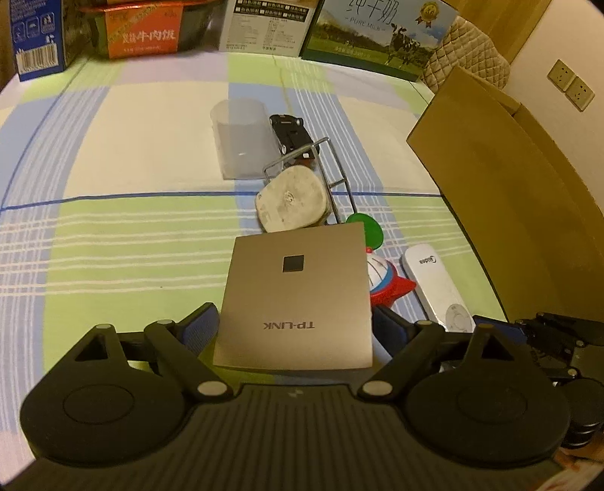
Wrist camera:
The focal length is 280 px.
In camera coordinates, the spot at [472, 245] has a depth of 0.274 metres.
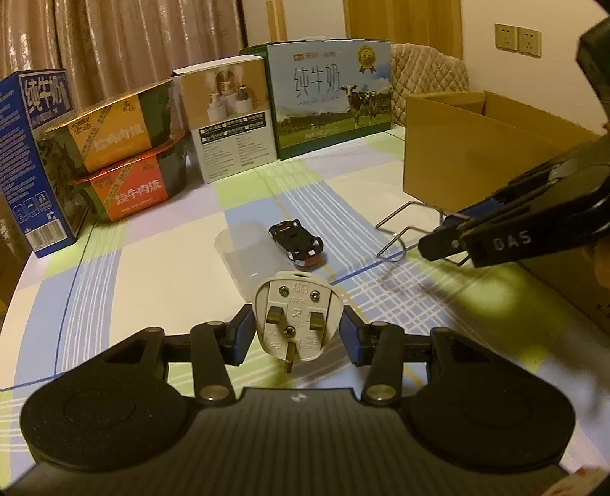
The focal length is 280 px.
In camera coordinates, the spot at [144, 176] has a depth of 0.352 metres.
